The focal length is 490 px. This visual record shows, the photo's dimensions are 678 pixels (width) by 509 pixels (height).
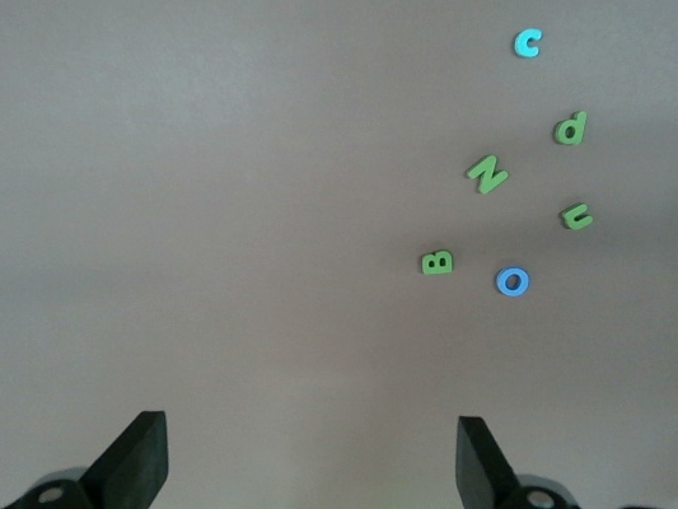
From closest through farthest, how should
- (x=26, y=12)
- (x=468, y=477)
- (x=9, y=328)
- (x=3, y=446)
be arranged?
(x=468, y=477) → (x=26, y=12) → (x=9, y=328) → (x=3, y=446)

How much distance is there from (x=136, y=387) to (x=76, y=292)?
136 millimetres

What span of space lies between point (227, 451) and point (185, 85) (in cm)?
44.1

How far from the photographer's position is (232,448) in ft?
2.054

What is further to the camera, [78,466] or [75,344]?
[78,466]

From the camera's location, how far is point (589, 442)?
602 millimetres

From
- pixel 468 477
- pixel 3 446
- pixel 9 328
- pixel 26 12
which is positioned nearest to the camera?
pixel 468 477

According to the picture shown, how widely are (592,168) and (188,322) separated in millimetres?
475

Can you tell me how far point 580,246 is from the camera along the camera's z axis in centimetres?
53.1

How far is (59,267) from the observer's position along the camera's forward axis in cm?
56.4

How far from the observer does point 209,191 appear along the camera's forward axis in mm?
531

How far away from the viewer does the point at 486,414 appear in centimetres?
59.6

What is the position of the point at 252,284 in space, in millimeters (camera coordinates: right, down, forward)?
(-98, 34, 560)

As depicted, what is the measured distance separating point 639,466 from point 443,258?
1.236 feet

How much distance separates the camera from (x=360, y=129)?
0.505 meters

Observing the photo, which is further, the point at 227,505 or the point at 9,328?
the point at 227,505

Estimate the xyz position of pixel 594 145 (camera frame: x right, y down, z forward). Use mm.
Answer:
(262, -112, 500)

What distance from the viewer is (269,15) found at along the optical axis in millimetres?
478

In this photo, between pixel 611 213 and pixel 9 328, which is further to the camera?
pixel 9 328

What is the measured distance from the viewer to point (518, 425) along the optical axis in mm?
599

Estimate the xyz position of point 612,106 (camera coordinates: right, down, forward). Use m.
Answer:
(0.275, -0.149, 0.488)

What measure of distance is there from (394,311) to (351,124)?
0.212m

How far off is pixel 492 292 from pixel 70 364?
0.510 meters
